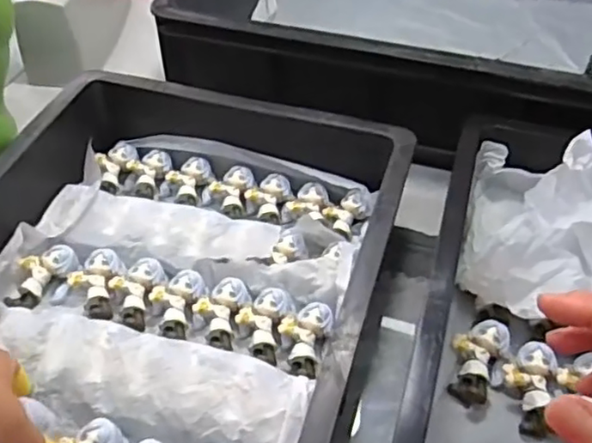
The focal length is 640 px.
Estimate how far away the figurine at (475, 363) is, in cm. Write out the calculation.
Opposite edges: (494, 319), (460, 402)
Physical size: about 6.6 cm
Apparent size = sqrt((494 - 460)^2 + (402 - 319)^2) = 90 px
Depth = focal length * physical size / apparent size = 640 * 6.6 / 90 = 46.9 cm
